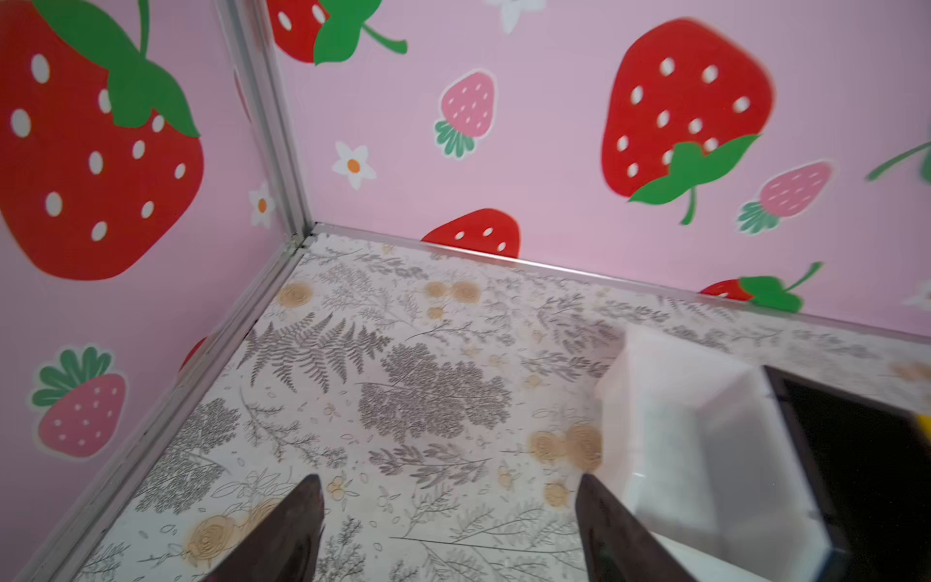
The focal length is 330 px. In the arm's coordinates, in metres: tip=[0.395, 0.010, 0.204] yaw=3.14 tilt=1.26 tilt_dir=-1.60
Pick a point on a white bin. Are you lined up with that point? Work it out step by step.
White bin: pixel (706, 403)
Spot straight below the gripper: below the picture
Offset right in the picture ≈ 0.276 m
Offset up in the picture ≈ 0.136 m
Picture right, in the arm's axes = (cos(yaw), sin(yaw)) = (cos(3.14), sin(3.14)) = (-1.000, 0.002)
Picture up, in the arm's axes = (-sin(yaw), cos(yaw)) = (-0.002, -1.000)
Move = offset right · picture right + offset up · picture up = 0.276 · (-1.000, 0.002) + 0.136 · (-0.002, -1.000) = (-0.276, -0.135) m
Target = tip + move = (0.395, 0.010) + (-0.276, -0.135) = (0.119, -0.125) m
Distance to move = √((-0.276)² + (-0.135)²) = 0.307 m
Lined up (within 0.02 m)? 0.307 ≥ 0.02, so no
